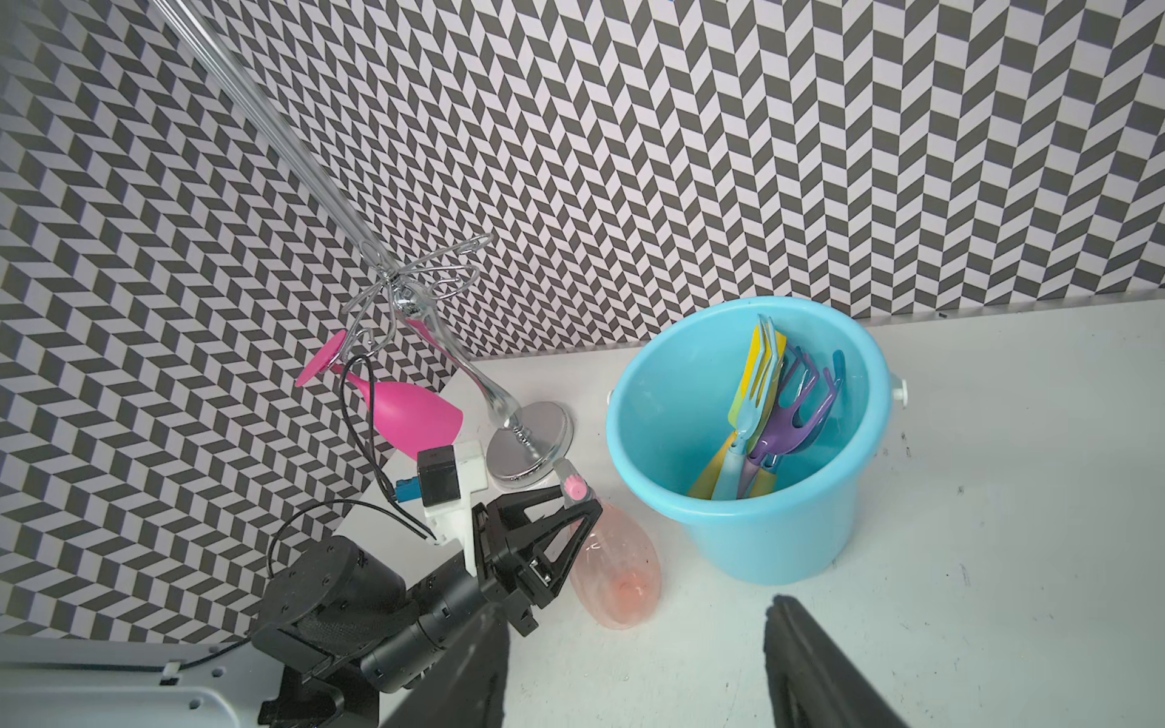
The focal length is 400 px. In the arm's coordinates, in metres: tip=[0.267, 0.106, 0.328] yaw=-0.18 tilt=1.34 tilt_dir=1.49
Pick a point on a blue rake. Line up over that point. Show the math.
Blue rake: at (836, 378)
Where the gripper would land: below the picture
Offset right in the picture ≈ 0.127 m
Offset up in the picture ≈ 0.226 m
Picture right, in the arm's axes = (cos(yaw), sin(yaw)) = (cos(-0.18), sin(-0.18)) = (0.984, -0.179)
Picture up, in the arm's axes = (-sin(yaw), cos(yaw)) = (0.179, 0.984)
Move = offset right · picture right + offset up · picture up = 0.127 · (0.984, -0.179) + 0.226 · (0.179, 0.984) = (0.165, 0.200) m
New position = tip + move = (0.267, 0.106) + (0.165, 0.200) = (0.432, 0.306) m
Distance to move = √(0.165² + 0.200²) = 0.259 m
Lined up to begin with (within 0.02 m)? 0.259 ≥ 0.02, so no
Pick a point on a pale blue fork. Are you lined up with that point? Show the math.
Pale blue fork: at (747, 410)
Where the gripper would land: below the picture
Offset right in the picture ≈ 0.051 m
Offset up in the picture ≈ 0.238 m
Picture right, in the arm's axes = (cos(yaw), sin(yaw)) = (cos(-0.18), sin(-0.18)) = (0.984, -0.179)
Picture up, in the arm's axes = (-sin(yaw), cos(yaw)) = (0.179, 0.984)
Move = offset right · picture right + offset up · picture up = 0.051 · (0.984, -0.179) + 0.238 · (0.179, 0.984) = (0.093, 0.225) m
New position = tip + move = (0.267, 0.106) + (0.093, 0.225) = (0.360, 0.331) m
Distance to move = √(0.093² + 0.225²) = 0.243 m
Lined up (within 0.02 m)? 0.243 ≥ 0.02, so no
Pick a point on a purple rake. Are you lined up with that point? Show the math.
Purple rake: at (787, 415)
Where the gripper would land: below the picture
Offset right in the picture ≈ 0.084 m
Offset up in the picture ≈ 0.222 m
Picture right, in the arm's axes = (cos(yaw), sin(yaw)) = (cos(-0.18), sin(-0.18)) = (0.984, -0.179)
Picture up, in the arm's axes = (-sin(yaw), cos(yaw)) = (0.179, 0.984)
Move = offset right · picture right + offset up · picture up = 0.084 · (0.984, -0.179) + 0.222 · (0.179, 0.984) = (0.122, 0.203) m
New position = tip + move = (0.267, 0.106) + (0.122, 0.203) = (0.389, 0.309) m
Distance to move = √(0.122² + 0.203²) = 0.237 m
Lined up (within 0.02 m)? 0.237 ≥ 0.02, so no
